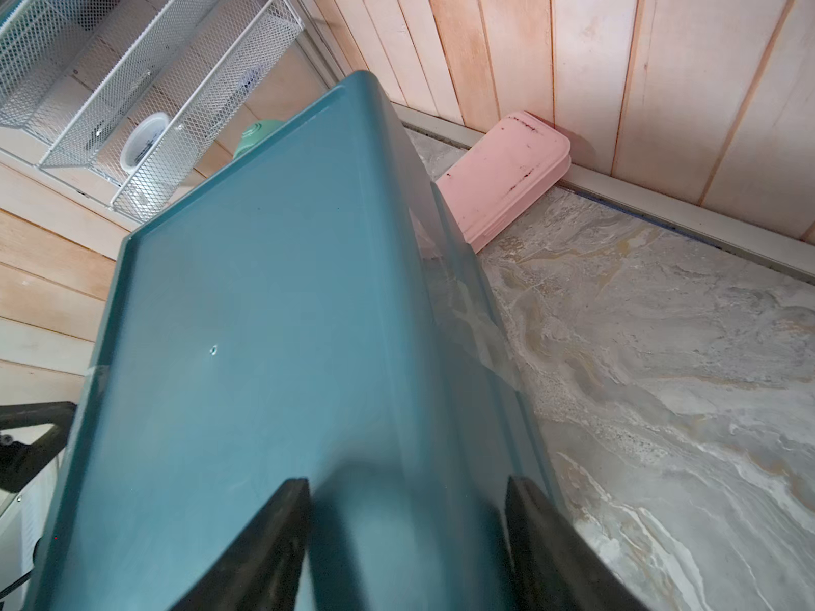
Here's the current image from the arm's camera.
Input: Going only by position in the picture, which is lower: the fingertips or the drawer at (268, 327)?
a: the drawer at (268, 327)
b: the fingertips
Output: b
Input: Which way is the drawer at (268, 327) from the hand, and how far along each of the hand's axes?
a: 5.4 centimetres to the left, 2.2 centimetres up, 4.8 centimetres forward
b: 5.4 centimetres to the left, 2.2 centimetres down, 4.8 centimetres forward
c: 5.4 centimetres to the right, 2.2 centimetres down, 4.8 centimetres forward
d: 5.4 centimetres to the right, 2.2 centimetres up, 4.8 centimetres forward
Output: a
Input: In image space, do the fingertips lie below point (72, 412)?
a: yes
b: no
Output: a
